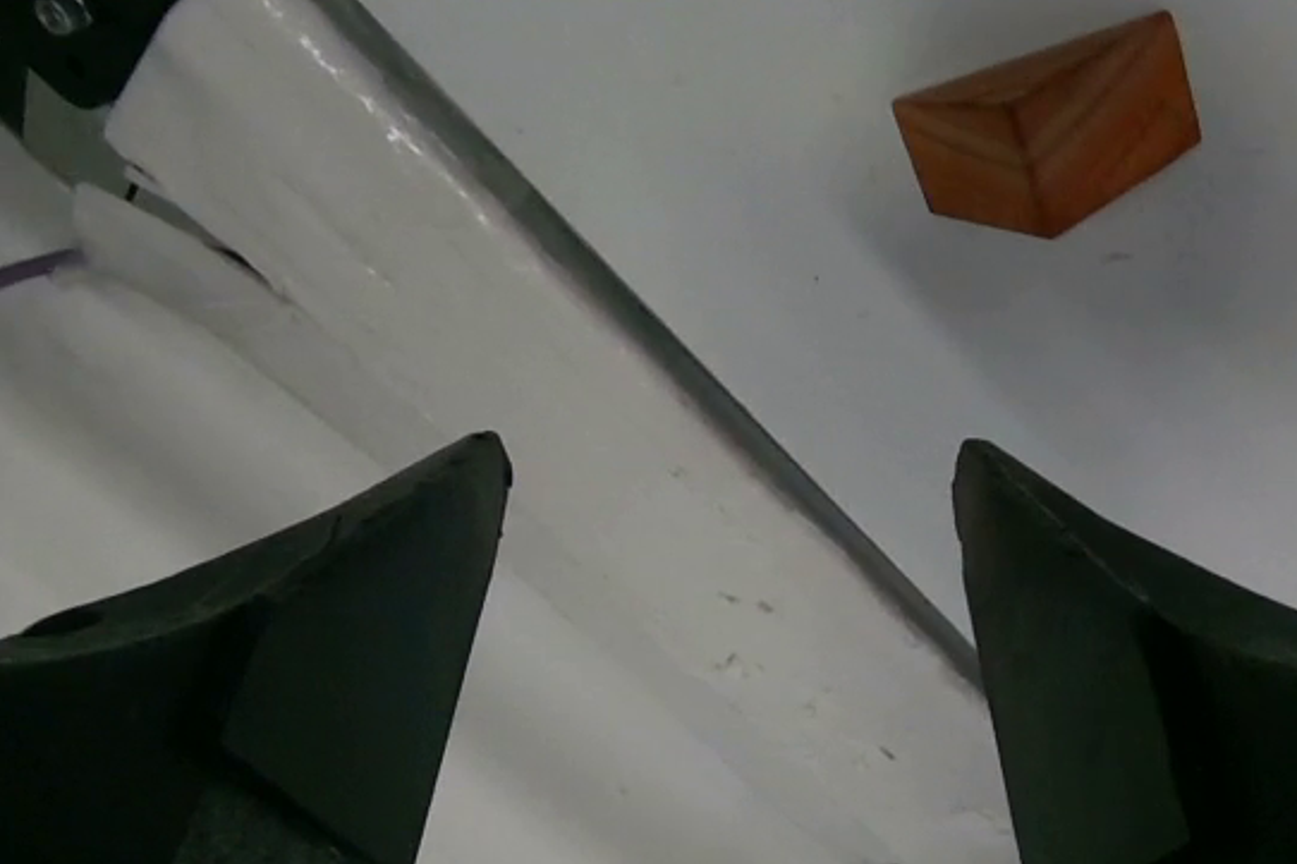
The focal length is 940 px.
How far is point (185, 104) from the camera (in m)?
0.261
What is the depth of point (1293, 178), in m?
0.193
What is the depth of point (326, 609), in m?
0.090
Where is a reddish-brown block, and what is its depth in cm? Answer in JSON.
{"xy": [1020, 144], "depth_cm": 17.7}
